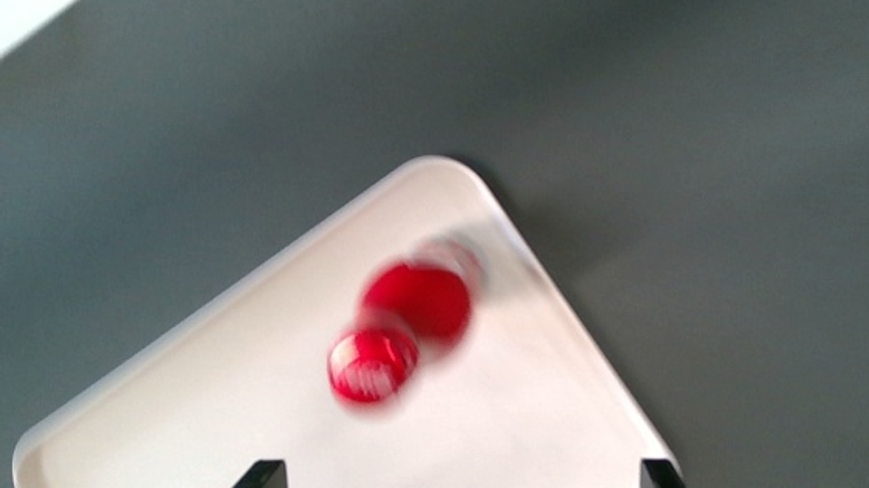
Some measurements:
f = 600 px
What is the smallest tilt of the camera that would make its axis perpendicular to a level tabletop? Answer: 10°.
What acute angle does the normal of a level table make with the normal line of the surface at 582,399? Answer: 1°.
